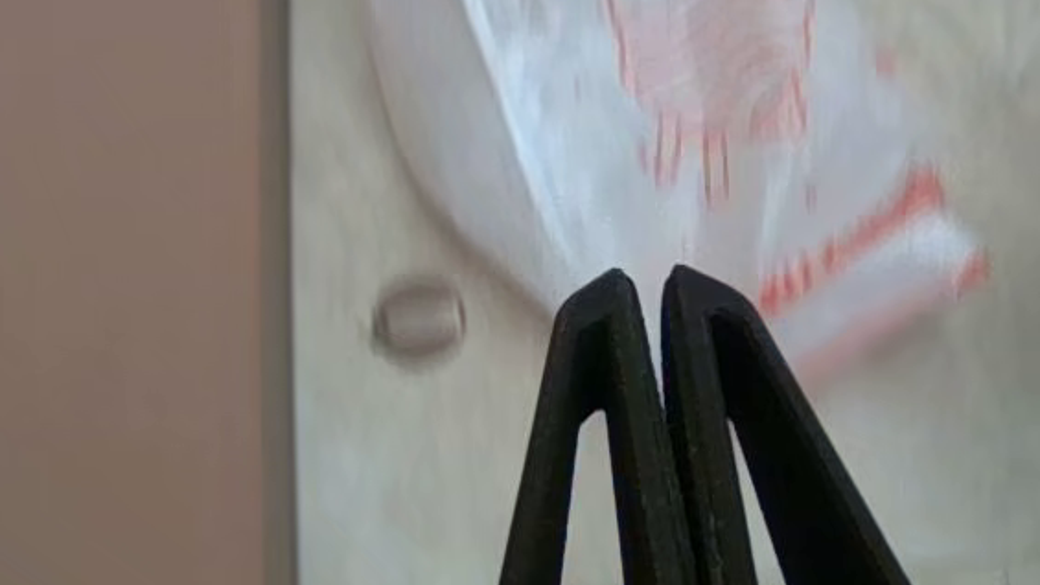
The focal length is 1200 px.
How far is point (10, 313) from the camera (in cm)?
50.2
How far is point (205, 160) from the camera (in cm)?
64.8
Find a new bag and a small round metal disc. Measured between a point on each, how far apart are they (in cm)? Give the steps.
New bag: pixel (645, 34), depth ≈ 71.7 cm
Small round metal disc: pixel (420, 321), depth ≈ 76.3 cm
Gap across the image ≈ 22.1 cm
Depth gap = 76.3 − 71.7 = 4.6 cm
Total distance = √(gap across the image² + depth gap²) = √(22.1² + 4.6²) = 22.6 cm
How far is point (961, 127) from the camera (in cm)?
82.1
